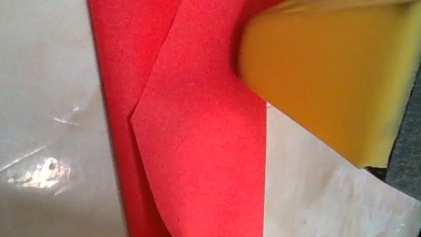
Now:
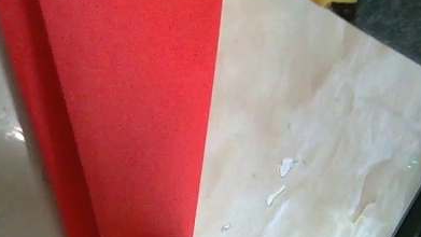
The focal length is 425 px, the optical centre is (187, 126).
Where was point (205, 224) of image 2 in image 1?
out of view
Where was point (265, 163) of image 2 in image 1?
out of view
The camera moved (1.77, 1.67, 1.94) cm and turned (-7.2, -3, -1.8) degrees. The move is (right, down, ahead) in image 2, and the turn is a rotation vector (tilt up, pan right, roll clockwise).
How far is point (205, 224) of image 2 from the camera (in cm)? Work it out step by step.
In image 1: out of view, so can't triangulate
Depth ≈ 11.3 cm
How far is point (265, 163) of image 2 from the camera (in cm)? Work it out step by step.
In image 1: out of view, so can't triangulate
Depth ≈ 12.9 cm
